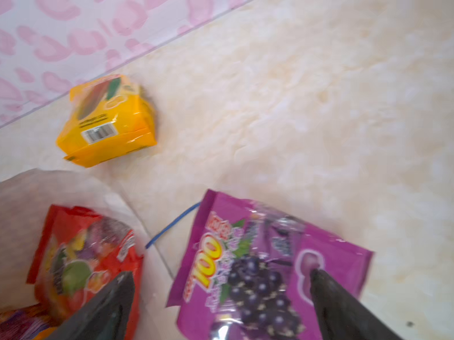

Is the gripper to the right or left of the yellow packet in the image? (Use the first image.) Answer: right
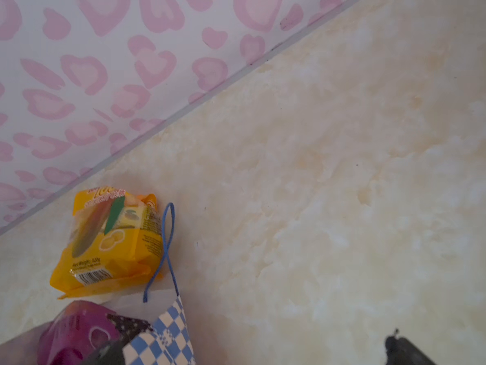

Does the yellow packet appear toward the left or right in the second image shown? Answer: left
